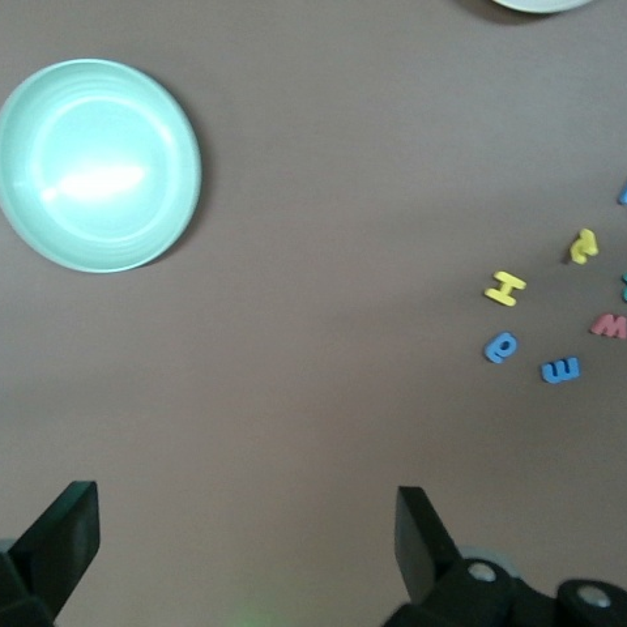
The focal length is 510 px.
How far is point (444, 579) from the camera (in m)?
0.105
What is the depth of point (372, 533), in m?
0.614
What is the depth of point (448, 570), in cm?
11.0
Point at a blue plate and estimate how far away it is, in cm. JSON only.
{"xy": [97, 156], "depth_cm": 50.3}
